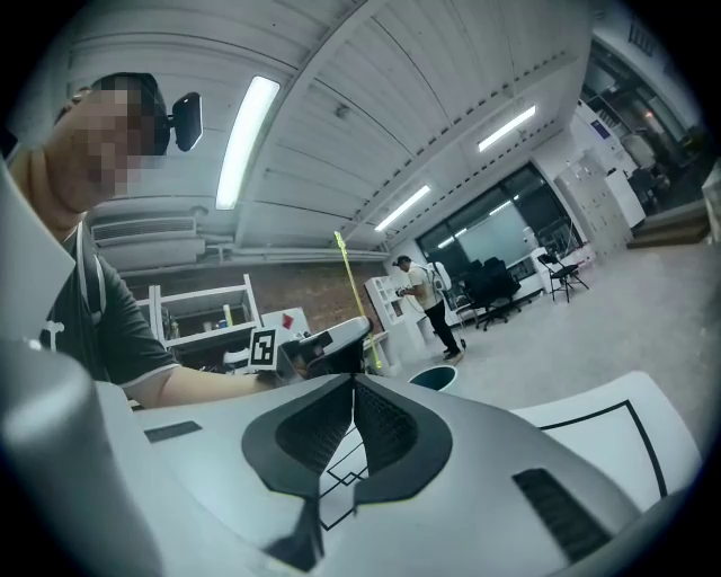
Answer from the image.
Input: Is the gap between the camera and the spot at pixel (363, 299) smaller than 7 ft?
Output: No.
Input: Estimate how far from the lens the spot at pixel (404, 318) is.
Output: 12.4 ft.
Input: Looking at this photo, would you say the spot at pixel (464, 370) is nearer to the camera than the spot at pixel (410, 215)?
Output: Yes.
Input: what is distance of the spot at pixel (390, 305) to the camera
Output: 13.4 ft.
